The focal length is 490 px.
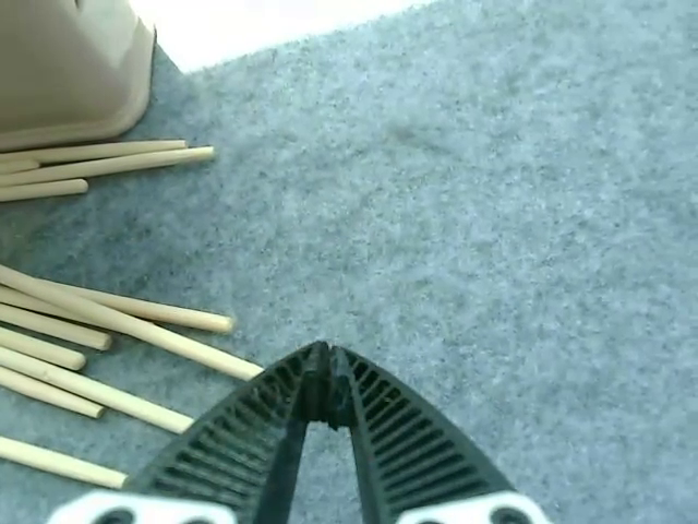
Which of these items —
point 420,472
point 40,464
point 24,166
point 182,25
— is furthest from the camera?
point 182,25

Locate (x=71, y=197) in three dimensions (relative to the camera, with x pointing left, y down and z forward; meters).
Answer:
(0.114, -0.026, 0.194)

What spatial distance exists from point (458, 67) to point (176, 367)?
16.0 centimetres

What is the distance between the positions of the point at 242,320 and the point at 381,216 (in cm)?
6.2

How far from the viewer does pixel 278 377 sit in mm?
113

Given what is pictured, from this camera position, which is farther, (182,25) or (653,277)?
(182,25)

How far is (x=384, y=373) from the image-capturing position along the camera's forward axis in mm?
114

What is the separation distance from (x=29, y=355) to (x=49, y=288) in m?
0.02

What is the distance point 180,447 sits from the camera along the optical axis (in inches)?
3.51

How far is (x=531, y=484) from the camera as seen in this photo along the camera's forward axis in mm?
145

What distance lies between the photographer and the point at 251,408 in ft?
0.33

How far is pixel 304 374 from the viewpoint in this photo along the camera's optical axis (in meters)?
0.11

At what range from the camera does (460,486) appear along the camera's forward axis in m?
0.08

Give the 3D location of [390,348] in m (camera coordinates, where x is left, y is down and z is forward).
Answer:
(-0.010, 0.028, 0.162)

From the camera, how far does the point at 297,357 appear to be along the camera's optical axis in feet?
0.40

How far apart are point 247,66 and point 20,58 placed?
8.3cm

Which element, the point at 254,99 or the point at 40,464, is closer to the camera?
the point at 40,464
